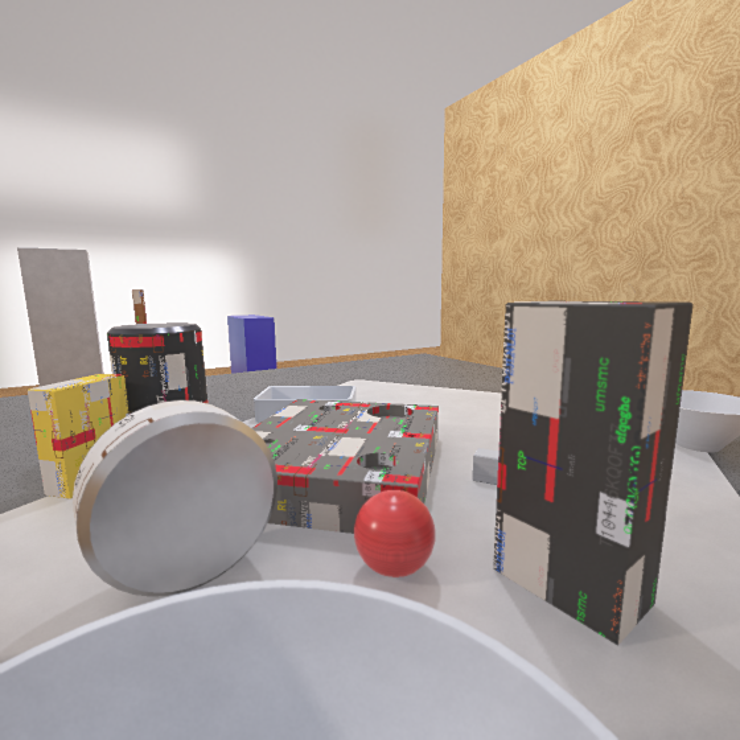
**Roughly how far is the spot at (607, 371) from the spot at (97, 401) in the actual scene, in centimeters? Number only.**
32

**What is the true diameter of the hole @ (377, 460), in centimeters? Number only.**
3

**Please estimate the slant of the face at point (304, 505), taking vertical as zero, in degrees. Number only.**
0

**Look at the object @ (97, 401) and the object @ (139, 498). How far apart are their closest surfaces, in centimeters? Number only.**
11

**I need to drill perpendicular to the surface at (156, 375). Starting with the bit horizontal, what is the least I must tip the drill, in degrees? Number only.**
0

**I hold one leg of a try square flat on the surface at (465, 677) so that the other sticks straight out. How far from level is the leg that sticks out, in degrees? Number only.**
10

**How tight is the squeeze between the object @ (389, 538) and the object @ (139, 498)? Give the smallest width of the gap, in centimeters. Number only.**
4

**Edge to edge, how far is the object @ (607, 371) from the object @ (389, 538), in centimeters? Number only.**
3

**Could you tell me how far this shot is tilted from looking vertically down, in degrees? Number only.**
80

